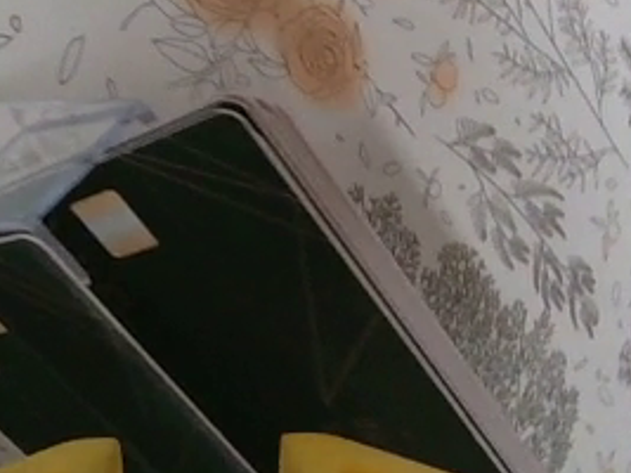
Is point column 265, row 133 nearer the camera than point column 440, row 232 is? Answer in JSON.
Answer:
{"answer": true}
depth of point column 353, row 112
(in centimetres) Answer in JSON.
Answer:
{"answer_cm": 27.7}
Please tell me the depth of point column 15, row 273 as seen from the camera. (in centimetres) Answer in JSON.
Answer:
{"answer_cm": 12.4}
